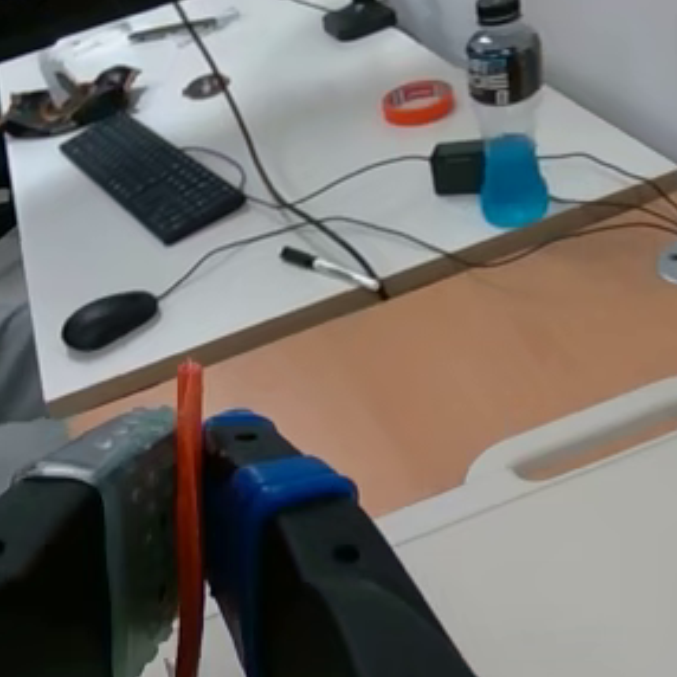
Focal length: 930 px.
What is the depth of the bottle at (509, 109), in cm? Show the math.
Real size ~ 5.6 cm
Endpoints: (479, 112), (538, 107)
Apparent size = sqrt((538 - 479)**2 + (112 - 107)**2) = 59 px
Distance from the camera = focal length * real size / apparent size = 930 * 5.6 / 59 = 88.3 cm
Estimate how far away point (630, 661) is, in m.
0.34
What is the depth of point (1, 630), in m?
0.08
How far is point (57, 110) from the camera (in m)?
1.44
